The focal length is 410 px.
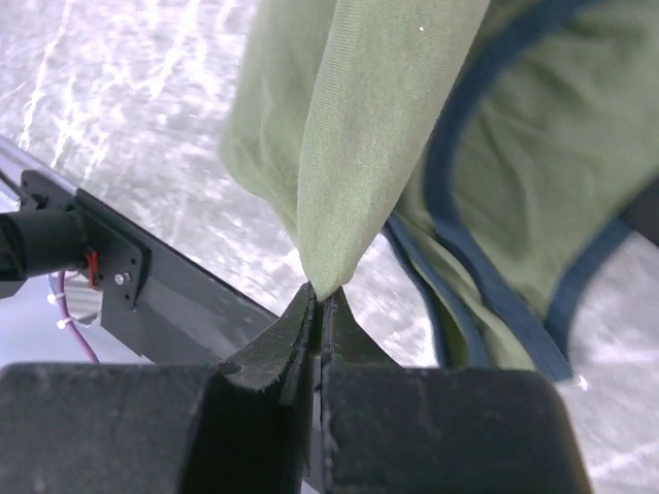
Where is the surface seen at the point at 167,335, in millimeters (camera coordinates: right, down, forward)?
(-153, 84, 385)

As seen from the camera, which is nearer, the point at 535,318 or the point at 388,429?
the point at 388,429

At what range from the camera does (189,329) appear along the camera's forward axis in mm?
370

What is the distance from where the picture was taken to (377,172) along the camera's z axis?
0.461ft

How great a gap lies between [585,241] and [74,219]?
1.404ft

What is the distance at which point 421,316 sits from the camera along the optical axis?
263 millimetres

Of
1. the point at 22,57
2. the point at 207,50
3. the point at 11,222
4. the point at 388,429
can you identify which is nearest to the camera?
the point at 388,429

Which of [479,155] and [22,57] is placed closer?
[479,155]

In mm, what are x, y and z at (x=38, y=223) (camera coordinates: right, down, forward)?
(-265, -22, 371)

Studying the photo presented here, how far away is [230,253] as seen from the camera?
1.093ft

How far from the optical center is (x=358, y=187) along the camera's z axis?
14.2 cm

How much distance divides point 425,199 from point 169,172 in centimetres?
22.4

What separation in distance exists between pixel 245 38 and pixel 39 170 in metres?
0.308

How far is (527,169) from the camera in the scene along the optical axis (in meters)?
0.217

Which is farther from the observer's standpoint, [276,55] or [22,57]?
[22,57]

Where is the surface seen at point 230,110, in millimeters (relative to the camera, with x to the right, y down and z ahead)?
(-73, -100, 299)

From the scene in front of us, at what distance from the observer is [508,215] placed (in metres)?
0.226

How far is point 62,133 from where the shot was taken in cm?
41.3

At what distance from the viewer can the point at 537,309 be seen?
0.748 feet

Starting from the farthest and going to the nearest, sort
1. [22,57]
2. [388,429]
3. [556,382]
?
[22,57] > [556,382] > [388,429]

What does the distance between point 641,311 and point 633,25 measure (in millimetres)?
140

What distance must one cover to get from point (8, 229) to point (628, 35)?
45.9 cm
